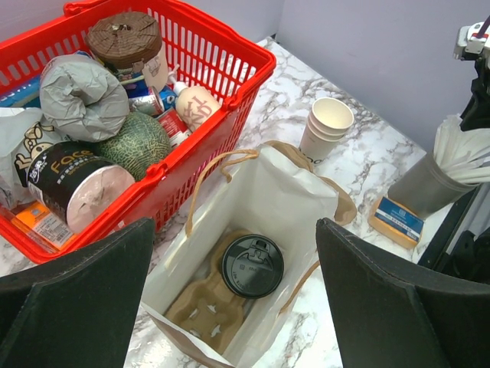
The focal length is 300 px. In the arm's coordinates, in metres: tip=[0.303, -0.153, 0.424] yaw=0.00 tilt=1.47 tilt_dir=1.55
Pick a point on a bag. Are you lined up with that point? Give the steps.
Bag: at (269, 195)
Spot straight below the gripper: (202, 338)
Gap right in the picture: about 0.075 m
Gap up in the picture: about 0.160 m
Picture right, in the arm's axes = (cos(yaw), sin(yaw)) = (cos(0.00), sin(0.00)) = (1.000, 0.000)
Picture up, in the arm's axes = (-sin(yaw), cos(yaw)) = (0.000, 1.000)
Move = gap right * picture right + gap up * picture up = 0.075 * (1.000, 0.000) + 0.160 * (0.000, 1.000) = (0.075, 0.160) m
Goal = tip + move = (0.303, -0.153) + (0.075, 0.160) = (0.378, 0.007) m
Length of the move = sqrt(0.075^2 + 0.160^2) = 0.177 m
Lined up (within 0.02 m)? 0.177 >= 0.02, so no
